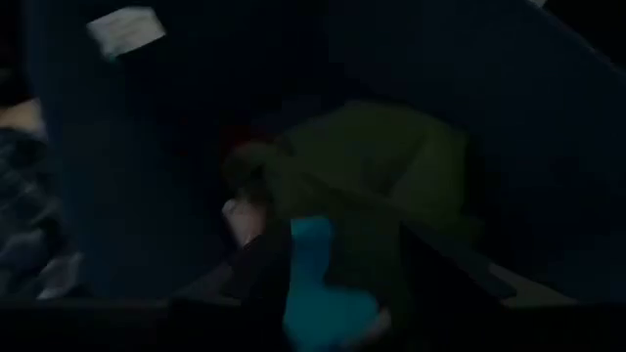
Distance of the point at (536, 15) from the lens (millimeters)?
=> 218
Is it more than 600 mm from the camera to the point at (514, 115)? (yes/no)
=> no
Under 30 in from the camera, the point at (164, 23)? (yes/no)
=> yes
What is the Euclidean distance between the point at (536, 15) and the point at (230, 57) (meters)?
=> 0.282
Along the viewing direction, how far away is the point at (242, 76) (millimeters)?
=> 373
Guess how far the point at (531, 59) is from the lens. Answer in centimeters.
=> 23.1
